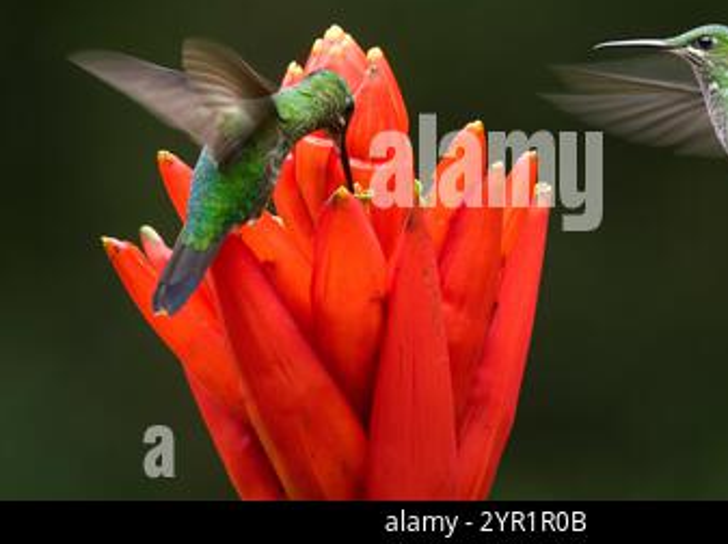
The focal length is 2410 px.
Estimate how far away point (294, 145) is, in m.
0.76
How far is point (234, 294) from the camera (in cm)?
70.8
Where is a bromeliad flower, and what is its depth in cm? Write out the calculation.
Position in the image: (359, 307)
Edge pixels: (299, 497), (381, 52)
Apparent size = √((381 - 299)² + (497 - 52)²) = 452 px
Physical size ≈ 13.6 cm
Distance = focal length × physical size / apparent size = 2410 × 13.6 / 452 = 72.5 cm
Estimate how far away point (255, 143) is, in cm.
74.0
